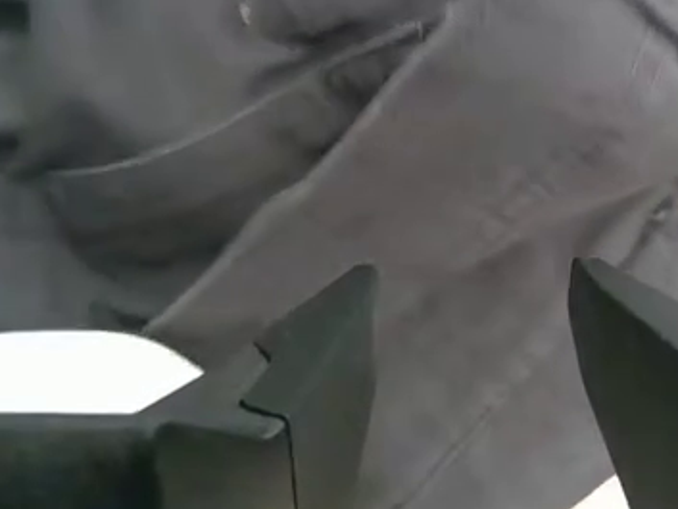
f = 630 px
How far from the camera would you say the grey cloth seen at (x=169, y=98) is?
A) 8.6 centimetres
B) 36.3 centimetres
C) 17.7 centimetres
C) 17.7 centimetres
Looking at the image, how far left or right of the fingertips is the grey cloth?
A) left by 8.2 centimetres
B) right by 8.2 centimetres
A) left by 8.2 centimetres
In the picture from the camera on the wrist, what's the up/down difference between the grey cloth and the gripper's direction line?
Up by 1.7 centimetres
